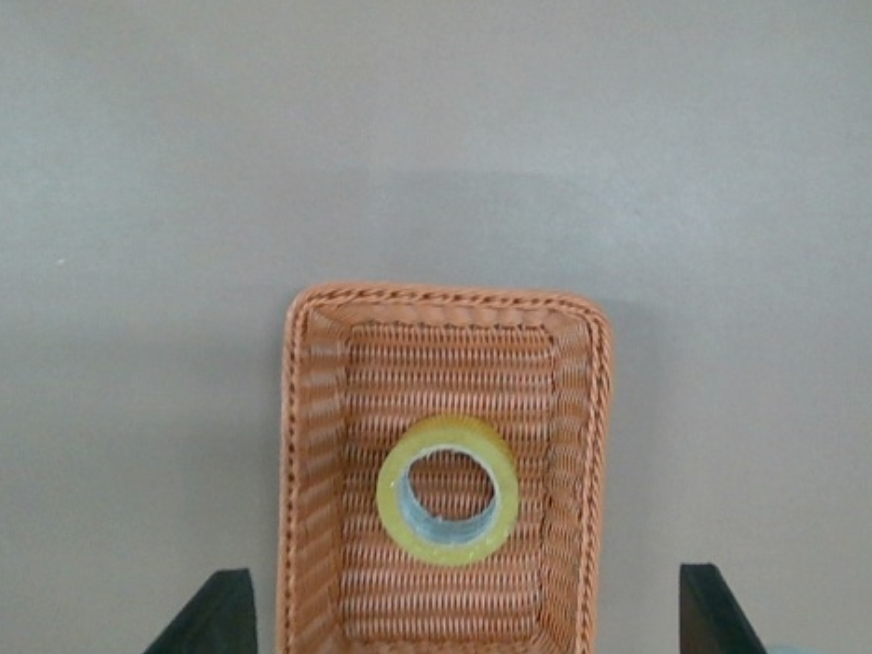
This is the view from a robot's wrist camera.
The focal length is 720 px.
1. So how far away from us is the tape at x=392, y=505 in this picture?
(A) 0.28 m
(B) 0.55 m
B
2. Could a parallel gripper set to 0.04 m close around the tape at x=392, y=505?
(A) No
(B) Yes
A
